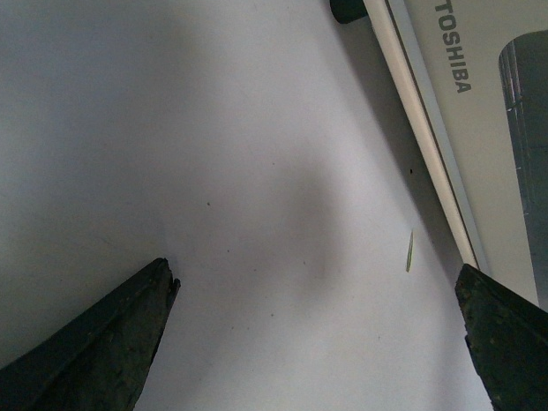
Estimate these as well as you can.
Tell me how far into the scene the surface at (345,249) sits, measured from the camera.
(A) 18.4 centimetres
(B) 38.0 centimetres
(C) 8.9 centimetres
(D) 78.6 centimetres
A
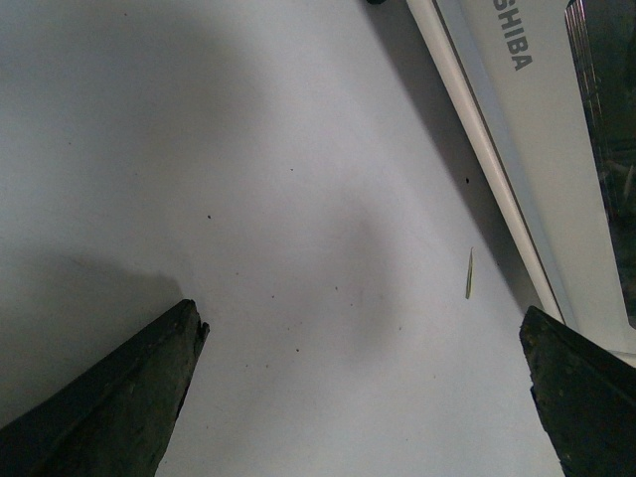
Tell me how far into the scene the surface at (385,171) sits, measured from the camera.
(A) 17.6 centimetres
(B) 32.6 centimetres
A
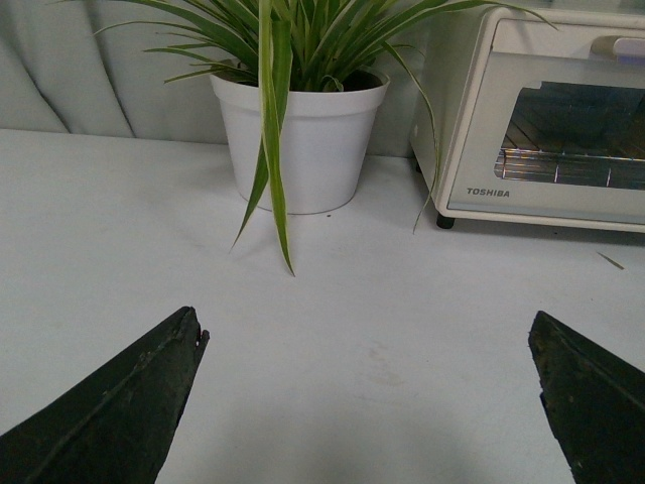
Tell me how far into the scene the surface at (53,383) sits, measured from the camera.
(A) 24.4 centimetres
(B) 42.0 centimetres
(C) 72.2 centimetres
A
